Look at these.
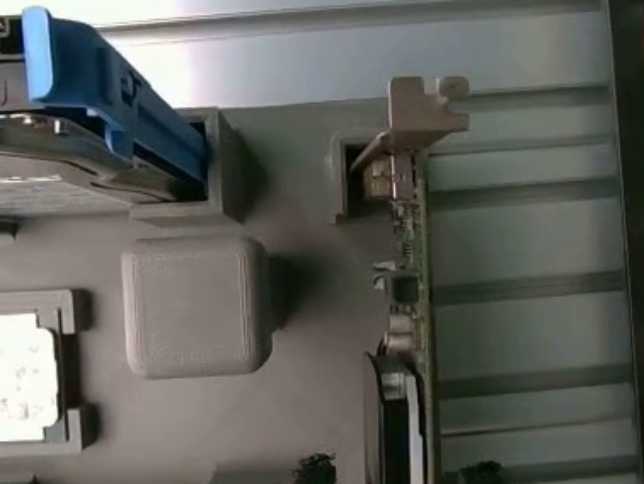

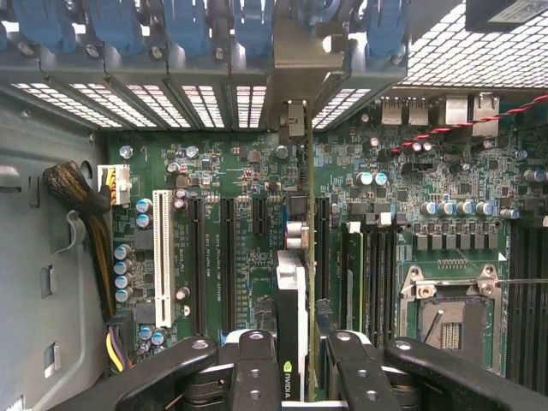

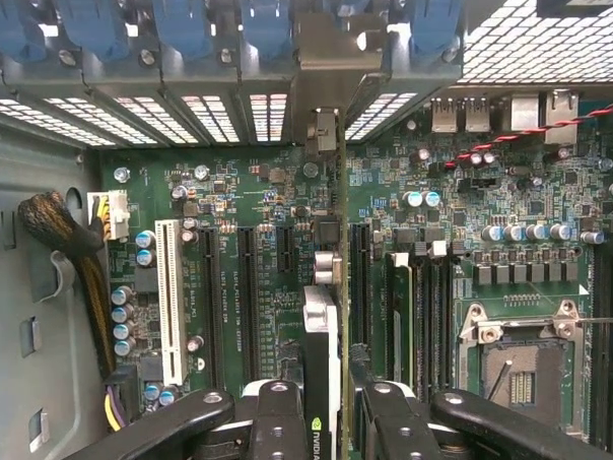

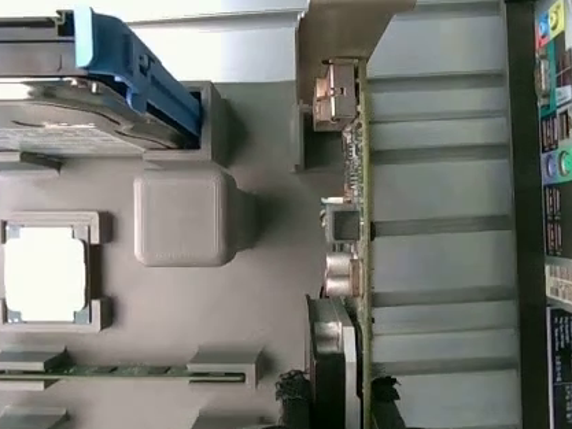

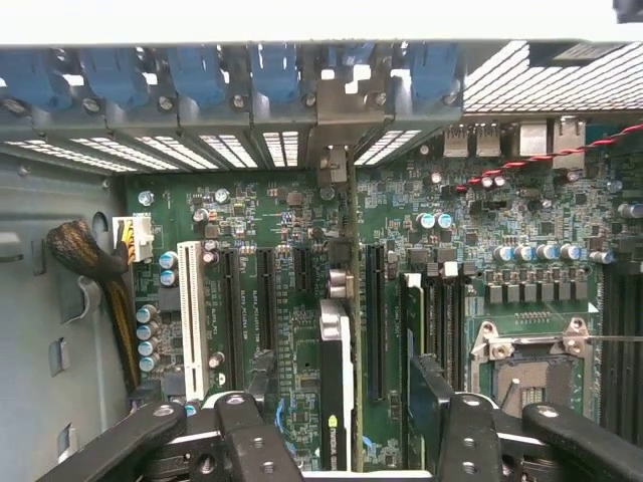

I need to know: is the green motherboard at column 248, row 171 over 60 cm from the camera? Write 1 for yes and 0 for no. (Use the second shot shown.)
0
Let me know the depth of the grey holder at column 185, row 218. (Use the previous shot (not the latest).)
15.9 cm
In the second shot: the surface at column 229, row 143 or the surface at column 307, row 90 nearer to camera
the surface at column 307, row 90
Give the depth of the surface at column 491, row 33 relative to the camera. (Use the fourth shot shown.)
29.6 cm
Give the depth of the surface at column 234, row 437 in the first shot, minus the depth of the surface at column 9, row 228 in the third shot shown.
13.0 cm
